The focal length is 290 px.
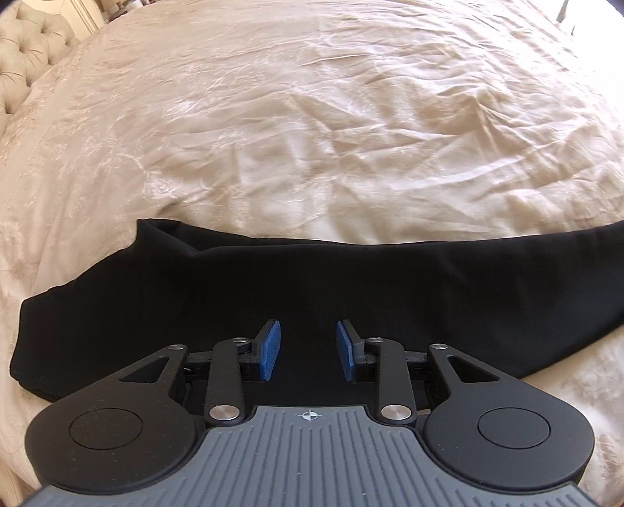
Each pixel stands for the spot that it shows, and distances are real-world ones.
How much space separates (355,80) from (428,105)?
0.104 m

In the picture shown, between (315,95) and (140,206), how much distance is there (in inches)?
10.00

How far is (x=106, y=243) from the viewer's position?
0.296 metres

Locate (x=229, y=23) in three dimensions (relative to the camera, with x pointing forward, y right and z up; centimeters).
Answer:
(50.8, -19.5, 57.1)

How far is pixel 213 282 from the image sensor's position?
245mm

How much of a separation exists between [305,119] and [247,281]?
200 millimetres

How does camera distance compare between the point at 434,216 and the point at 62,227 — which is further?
the point at 62,227

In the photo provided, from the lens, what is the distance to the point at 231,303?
0.782ft

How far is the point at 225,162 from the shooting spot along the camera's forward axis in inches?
11.96

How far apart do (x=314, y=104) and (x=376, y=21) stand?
0.299 metres

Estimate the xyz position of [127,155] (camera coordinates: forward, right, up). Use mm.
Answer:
(349, -270, 156)

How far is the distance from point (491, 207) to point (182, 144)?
0.367 m

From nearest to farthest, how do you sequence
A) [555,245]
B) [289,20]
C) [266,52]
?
[555,245] → [266,52] → [289,20]

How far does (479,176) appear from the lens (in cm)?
25.8

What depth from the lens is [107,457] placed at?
3.8 cm

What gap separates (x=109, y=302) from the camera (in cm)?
25.3

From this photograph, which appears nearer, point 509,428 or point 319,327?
point 509,428

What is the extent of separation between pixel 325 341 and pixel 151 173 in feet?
0.963

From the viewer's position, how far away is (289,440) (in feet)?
0.175

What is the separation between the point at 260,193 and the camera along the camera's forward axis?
28.2 cm

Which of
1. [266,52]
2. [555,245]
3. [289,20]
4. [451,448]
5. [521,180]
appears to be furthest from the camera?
[289,20]

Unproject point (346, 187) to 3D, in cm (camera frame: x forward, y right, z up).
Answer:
(27.6, 3.5, 7.2)

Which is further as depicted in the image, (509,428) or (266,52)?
(266,52)
